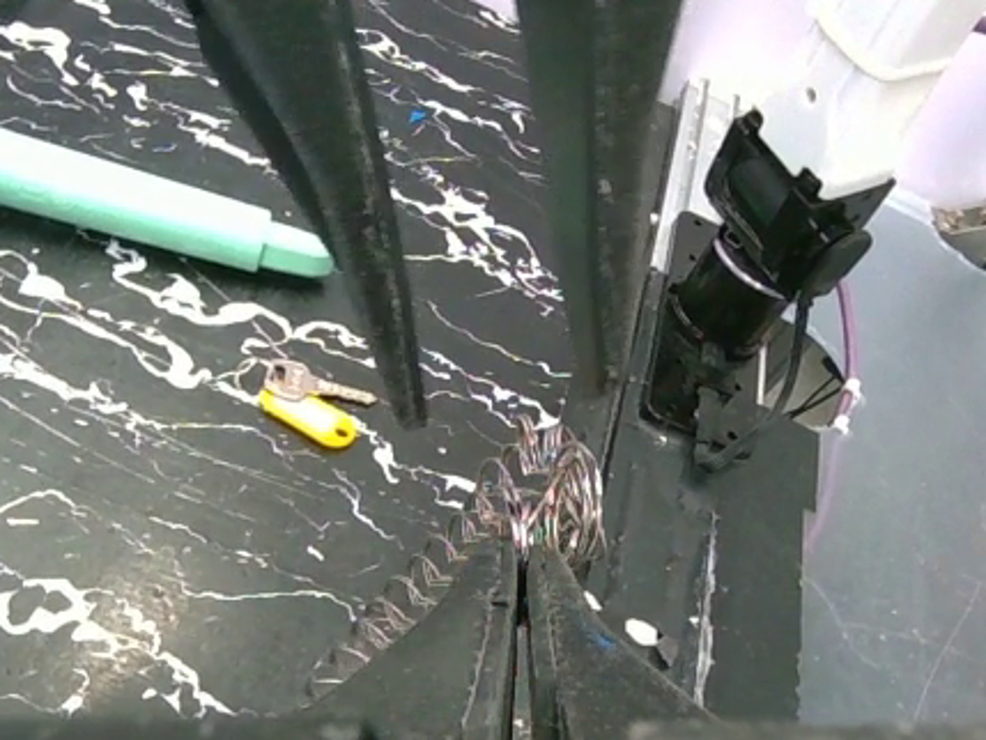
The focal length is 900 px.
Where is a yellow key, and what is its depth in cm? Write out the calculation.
Pixel: (311, 417)
Edges: (265, 391), (353, 440)
Size in the image = √((353 - 265)² + (440 - 391)²) = 101 px
Real size ≈ 4.7 cm
Depth = focal length × real size / size in the image = 900 × 4.7 / 101 = 41.9 cm
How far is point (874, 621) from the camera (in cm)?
48.8
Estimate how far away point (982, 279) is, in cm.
75.0
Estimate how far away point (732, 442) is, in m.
0.510
